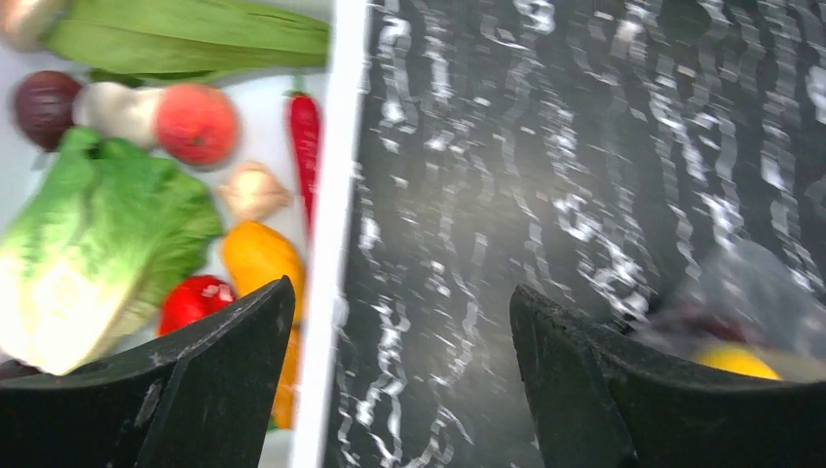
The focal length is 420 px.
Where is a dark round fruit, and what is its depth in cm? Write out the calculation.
Pixel: (44, 103)
Edge pixels: (35, 144), (50, 72)
Span in pixels = √((50 − 35)² + (144 − 72)²) = 74 px
Actual span ≈ 5.8 cm
Distance = focal length × actual span / span in pixels = 420 × 5.8 / 74 = 32.9 cm
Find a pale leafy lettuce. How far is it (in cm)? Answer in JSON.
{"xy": [97, 234], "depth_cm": 29.1}
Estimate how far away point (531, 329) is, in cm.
12.1
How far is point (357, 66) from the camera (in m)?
0.232
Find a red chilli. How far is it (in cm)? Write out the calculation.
Pixel: (305, 146)
Edge pixels: (303, 94), (303, 212)
Span in pixels = 212 − 94 = 118 px
Actual span ≈ 9.8 cm
Distance = focal length × actual span / span in pixels = 420 × 9.8 / 118 = 34.9 cm
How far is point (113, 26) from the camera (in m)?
0.314
